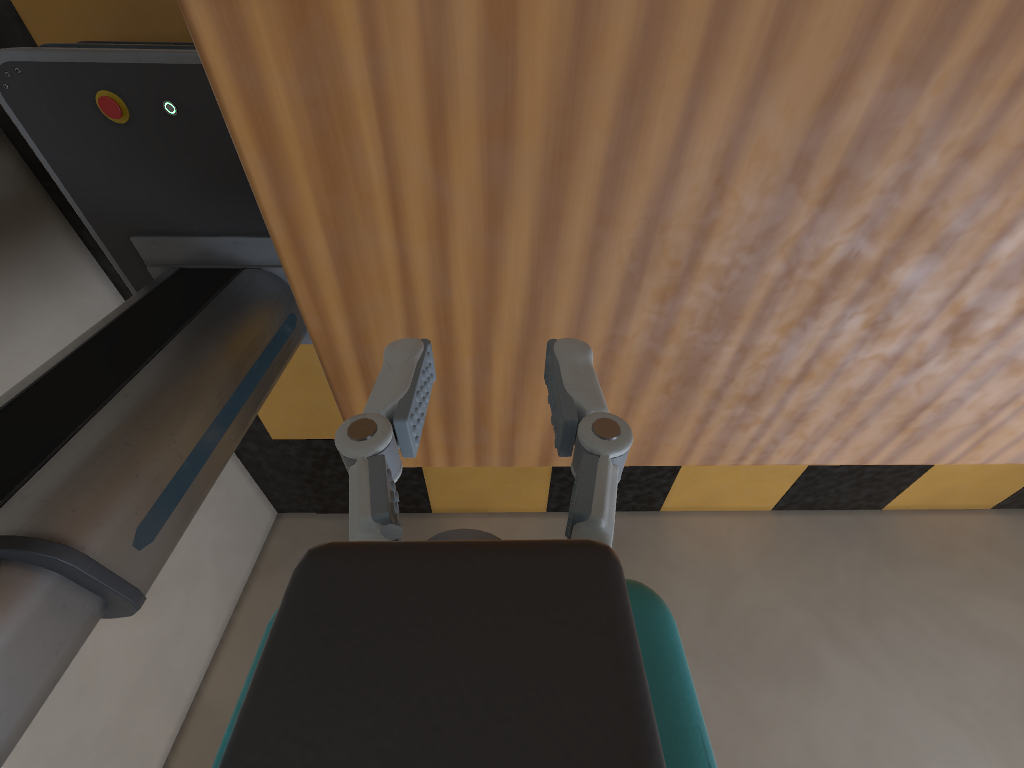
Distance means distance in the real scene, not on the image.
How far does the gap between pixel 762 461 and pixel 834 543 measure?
1.968m

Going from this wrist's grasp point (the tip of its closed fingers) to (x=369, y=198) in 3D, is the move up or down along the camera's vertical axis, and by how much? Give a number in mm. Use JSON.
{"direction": "up", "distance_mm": 165}

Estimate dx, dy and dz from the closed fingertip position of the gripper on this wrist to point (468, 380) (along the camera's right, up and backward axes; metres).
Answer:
(-0.048, 0.003, -0.392)

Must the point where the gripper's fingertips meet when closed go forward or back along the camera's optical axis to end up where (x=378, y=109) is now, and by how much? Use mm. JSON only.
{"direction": "forward", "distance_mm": 198}

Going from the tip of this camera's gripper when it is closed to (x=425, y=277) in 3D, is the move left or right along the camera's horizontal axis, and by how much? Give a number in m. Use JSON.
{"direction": "left", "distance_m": 0.082}

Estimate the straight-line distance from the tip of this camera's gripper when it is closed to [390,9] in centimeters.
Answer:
31.2

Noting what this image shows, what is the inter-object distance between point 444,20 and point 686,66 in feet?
0.590

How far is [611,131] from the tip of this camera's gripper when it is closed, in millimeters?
306

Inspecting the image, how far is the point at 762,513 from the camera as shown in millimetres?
2142

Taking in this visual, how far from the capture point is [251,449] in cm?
175.4

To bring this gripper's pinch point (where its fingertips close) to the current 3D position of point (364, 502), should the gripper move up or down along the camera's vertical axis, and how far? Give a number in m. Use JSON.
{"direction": "down", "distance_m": 0.025}

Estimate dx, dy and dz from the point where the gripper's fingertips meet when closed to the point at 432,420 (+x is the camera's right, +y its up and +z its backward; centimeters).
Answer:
(-10.3, -5.2, -44.1)

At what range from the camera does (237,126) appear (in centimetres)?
32.4

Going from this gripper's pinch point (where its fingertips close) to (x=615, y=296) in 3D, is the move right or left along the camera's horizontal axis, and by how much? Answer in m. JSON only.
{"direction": "right", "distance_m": 0.118}

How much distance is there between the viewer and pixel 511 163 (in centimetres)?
34.5

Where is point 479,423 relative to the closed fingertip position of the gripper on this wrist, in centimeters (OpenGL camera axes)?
(-3.9, -5.7, -44.6)

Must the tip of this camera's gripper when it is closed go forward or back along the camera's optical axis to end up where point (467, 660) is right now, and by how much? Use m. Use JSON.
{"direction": "back", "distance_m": 0.088}

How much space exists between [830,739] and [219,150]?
2529mm

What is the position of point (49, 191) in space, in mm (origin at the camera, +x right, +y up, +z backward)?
(-1191, 496, -1041)

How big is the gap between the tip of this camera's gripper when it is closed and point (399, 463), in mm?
36
